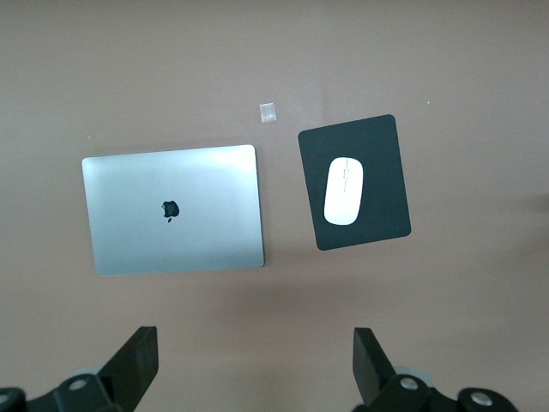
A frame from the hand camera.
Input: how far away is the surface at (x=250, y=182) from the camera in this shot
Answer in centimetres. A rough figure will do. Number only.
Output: 56
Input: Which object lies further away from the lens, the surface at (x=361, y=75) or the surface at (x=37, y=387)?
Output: surface at (x=37, y=387)
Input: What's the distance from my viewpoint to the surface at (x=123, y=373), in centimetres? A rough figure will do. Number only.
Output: 12
